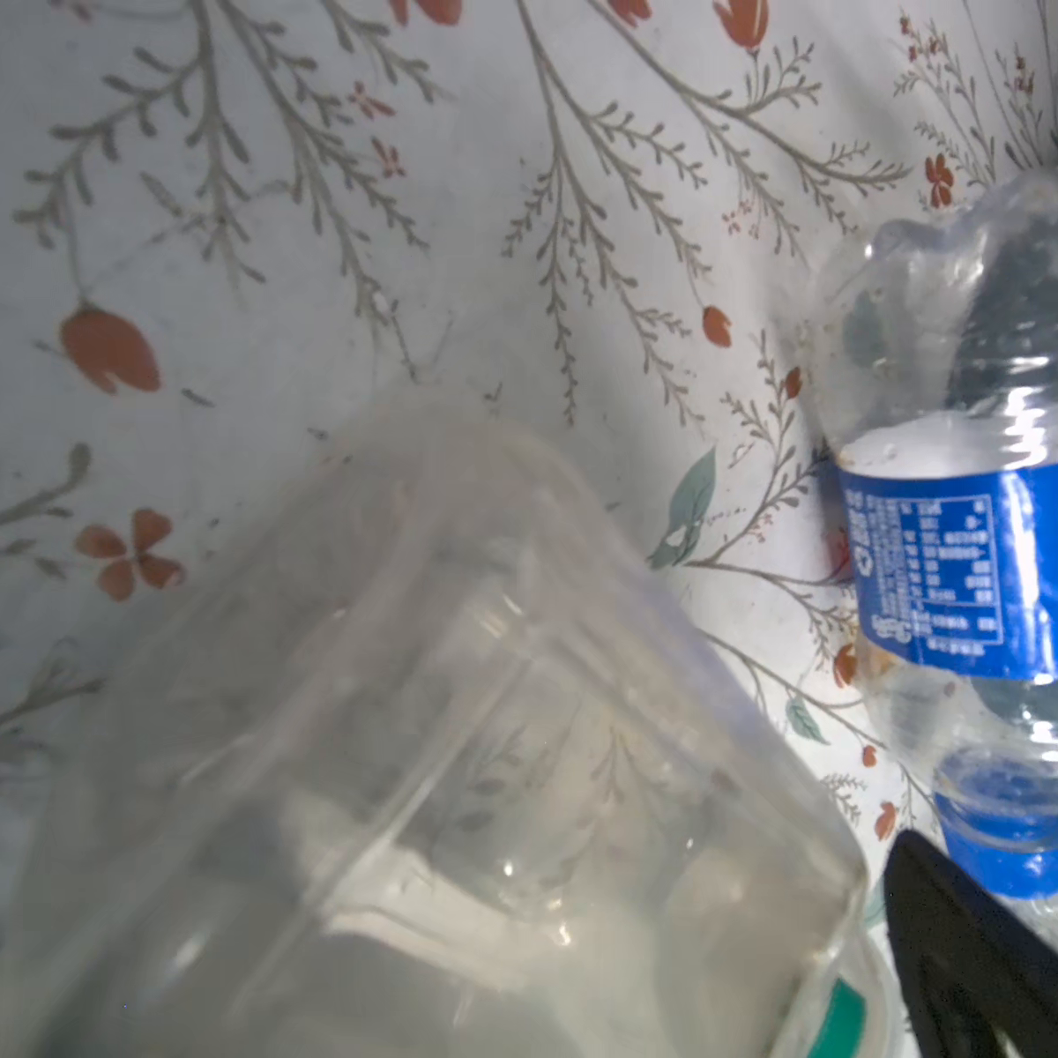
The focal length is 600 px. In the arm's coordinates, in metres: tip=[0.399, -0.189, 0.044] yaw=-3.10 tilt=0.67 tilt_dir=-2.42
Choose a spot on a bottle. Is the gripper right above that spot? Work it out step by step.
Bottle: pixel (978, 336)
Where the gripper would land: (509, 795)
Error right in the image ≈ 0.068 m
Error up in the image ≈ 0.081 m
Image right, in the arm's axes = (cos(yaw), sin(yaw)) = (cos(-3.10), sin(-3.10)) = (-0.999, -0.042)
Image up, in the arm's axes = (-sin(yaw), cos(yaw)) = (0.042, -0.999)
Move = error right · image right + error up · image up = 0.068 · (-0.999, -0.042) + 0.081 · (0.042, -0.999) = (-0.065, -0.084) m
New position = tip + move = (0.399, -0.189) + (-0.065, -0.084) = (0.334, -0.273) m
Length of the move = √((-0.065)² + (-0.084)²) = 0.106 m
Lined up (within 0.02 m)? 0.106 ≥ 0.02, so no
